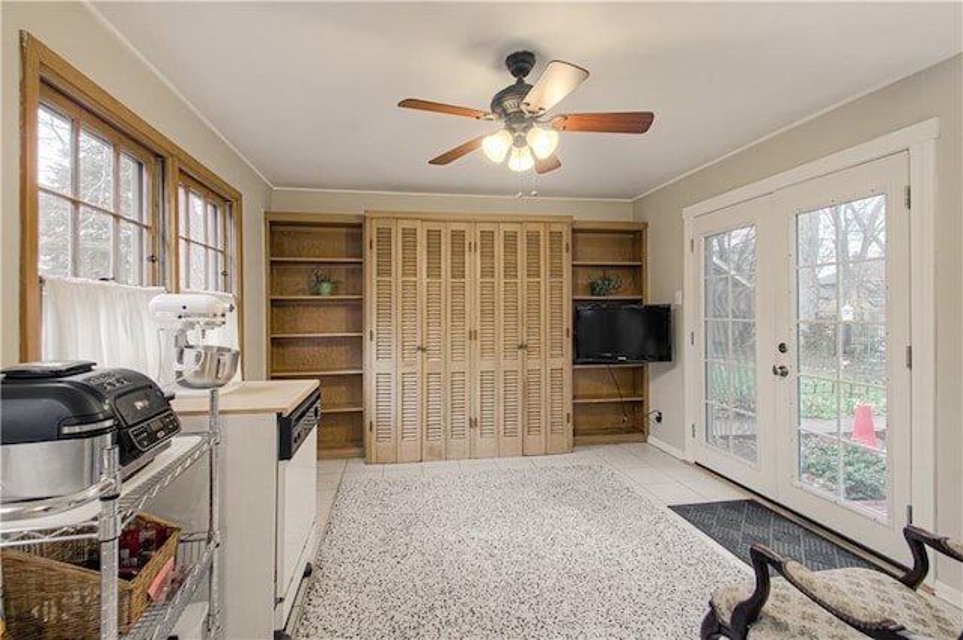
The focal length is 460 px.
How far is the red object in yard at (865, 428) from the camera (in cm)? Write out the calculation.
Opposite edges: (865, 403), (865, 446)
Actual span ≈ 23.4 cm
Apparent span = 446 - 403 = 43 px
Depth = focal length × actual span / apparent span = 460 × 23.4 / 43 = 250.3 cm
